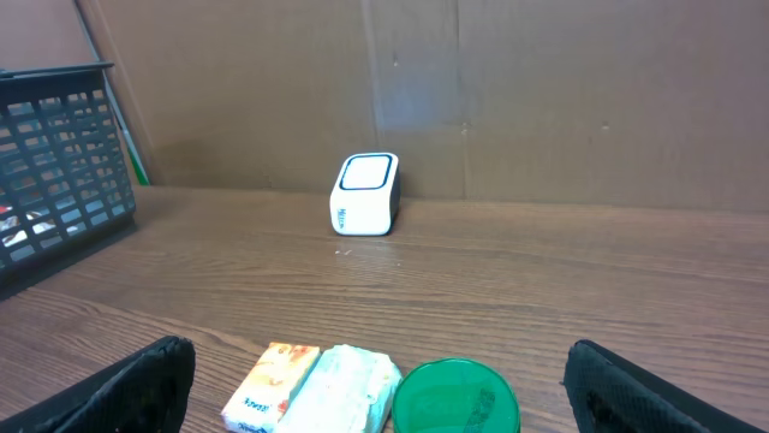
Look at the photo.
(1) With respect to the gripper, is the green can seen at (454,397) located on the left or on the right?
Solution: right
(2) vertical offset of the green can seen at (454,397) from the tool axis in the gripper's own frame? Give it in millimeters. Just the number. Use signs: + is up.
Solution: -102
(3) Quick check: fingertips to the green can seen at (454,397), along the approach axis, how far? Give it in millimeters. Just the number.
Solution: 75
